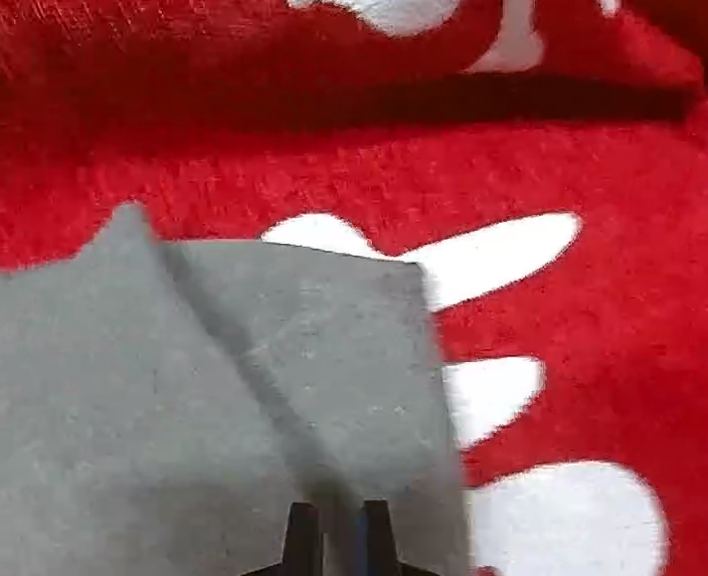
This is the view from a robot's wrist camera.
Operator: Estimate the distance from the camera to the spot at pixel (597, 533).
Robot: 16.2 cm
Operator: How far away does the spot at pixel (499, 317) sit from the point where this was shot?
Robot: 19.9 cm
Operator: I'd like the distance from the camera to the spot at pixel (37, 476).
Robot: 17.7 cm
Operator: Which one's further back, the spot at pixel (295, 575) or the spot at pixel (31, 493)?
Robot: the spot at pixel (31, 493)
Operator: Tell me the distance from the viewpoint to the spot at pixel (51, 347).
Robot: 19.7 cm
